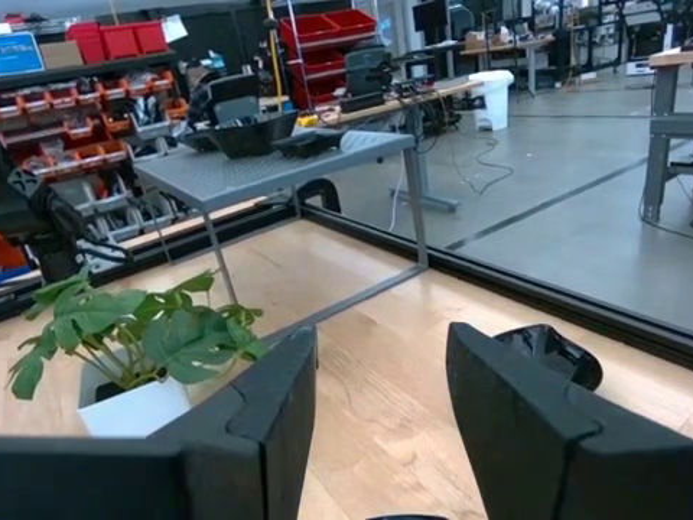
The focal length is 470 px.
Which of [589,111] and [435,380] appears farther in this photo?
[589,111]

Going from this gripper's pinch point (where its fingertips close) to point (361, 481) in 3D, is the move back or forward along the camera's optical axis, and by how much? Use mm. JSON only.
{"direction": "forward", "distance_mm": 181}

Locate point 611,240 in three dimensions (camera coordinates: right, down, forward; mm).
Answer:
(1344, -99, 2400)

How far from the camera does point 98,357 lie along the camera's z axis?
338mm

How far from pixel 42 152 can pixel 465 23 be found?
203.05 inches

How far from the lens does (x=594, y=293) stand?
6.481 ft

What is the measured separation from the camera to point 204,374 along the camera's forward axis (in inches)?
10.93

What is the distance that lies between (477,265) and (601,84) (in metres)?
6.23

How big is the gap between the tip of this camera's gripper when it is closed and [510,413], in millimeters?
40

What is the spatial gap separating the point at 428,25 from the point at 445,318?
18.426ft

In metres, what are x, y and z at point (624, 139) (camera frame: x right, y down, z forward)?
(2.297, -0.998, 3.912)

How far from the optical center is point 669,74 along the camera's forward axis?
2171 mm

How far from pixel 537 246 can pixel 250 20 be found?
3.10 metres

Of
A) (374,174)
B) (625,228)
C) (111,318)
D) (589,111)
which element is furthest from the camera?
(589,111)

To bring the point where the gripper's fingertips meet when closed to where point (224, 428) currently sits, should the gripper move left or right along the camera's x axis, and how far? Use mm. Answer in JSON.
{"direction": "left", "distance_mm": 23}

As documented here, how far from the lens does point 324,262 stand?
0.61 meters

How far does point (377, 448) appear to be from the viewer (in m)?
0.31

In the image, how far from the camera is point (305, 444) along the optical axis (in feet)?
0.28

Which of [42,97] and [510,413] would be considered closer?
[510,413]

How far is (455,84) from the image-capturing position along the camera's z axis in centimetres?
304.7

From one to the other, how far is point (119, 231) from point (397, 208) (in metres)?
1.82

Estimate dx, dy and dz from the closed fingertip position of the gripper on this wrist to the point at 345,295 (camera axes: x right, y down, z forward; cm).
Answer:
(-0.8, 2.0, 41.0)

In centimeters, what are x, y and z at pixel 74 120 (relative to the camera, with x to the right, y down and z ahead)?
(-115.9, -59.3, 193.5)

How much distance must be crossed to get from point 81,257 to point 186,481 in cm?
75.2

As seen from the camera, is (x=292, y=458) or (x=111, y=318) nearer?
(x=292, y=458)

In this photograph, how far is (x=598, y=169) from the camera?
3.39m

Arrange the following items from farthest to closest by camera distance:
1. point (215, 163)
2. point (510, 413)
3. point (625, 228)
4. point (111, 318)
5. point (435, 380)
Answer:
point (625, 228) > point (215, 163) > point (435, 380) > point (111, 318) > point (510, 413)
